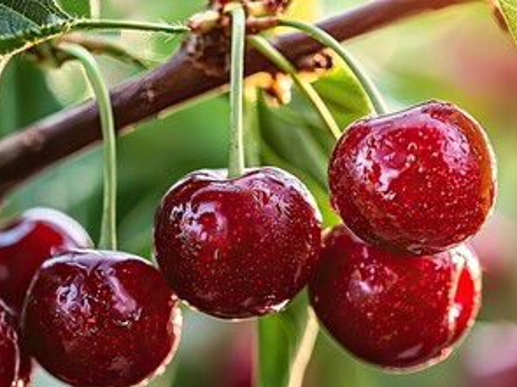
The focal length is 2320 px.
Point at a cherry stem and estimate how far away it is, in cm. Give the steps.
Location: (106, 137)
Edge pixels: (86, 49), (114, 249)
Apparent span = sqrt((114 - 86)**2 + (249 - 49)**2) = 202 px
Actual span ~ 2.9 cm
Distance from the camera = focal length * actual span / apparent span = 2320 * 2.9 / 202 = 33.3 cm
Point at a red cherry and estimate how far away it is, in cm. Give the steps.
Location: (395, 300)
Edge pixels: (311, 284), (474, 316)
Apparent span = sqrt((474 - 311)**2 + (316 - 284)**2) = 166 px
Actual span ~ 2.3 cm
Distance from the camera = focal length * actual span / apparent span = 2320 * 2.3 / 166 = 32.1 cm
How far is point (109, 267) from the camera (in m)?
0.309
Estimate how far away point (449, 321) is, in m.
0.327
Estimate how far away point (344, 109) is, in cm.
37.2
